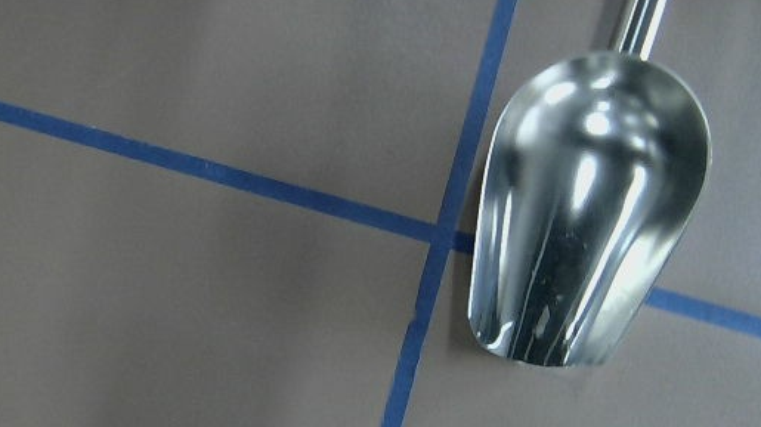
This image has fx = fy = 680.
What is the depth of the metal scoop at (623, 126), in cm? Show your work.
Actual size ~ 9.1 cm
Endpoints: (514, 95), (710, 151)
Size in pixels = sqrt((710 - 514)**2 + (151 - 95)**2) = 204 px
Depth = focal length * actual size / size in pixels = 680 * 9.1 / 204 = 30.3 cm
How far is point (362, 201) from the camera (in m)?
0.351
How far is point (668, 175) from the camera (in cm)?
31.6
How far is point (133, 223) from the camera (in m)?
0.351
